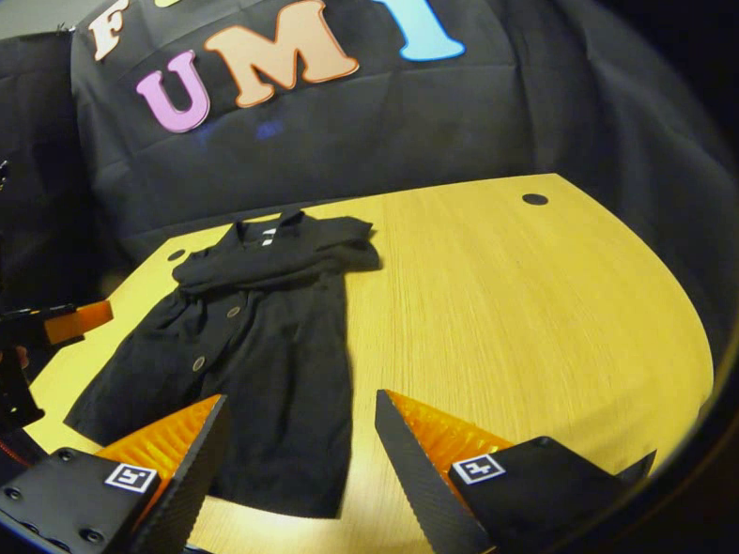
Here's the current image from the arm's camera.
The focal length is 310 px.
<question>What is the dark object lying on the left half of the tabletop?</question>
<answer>A black buttoned garment</answer>
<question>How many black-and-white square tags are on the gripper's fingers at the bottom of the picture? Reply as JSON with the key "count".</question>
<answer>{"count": 2}</answer>
<question>Looking at this photo, what's the depth of the spot at (x=513, y=302) in centimetres? Format: JSON</question>
<answer>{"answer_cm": 34.7}</answer>
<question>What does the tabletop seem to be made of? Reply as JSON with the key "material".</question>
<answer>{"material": "wood"}</answer>
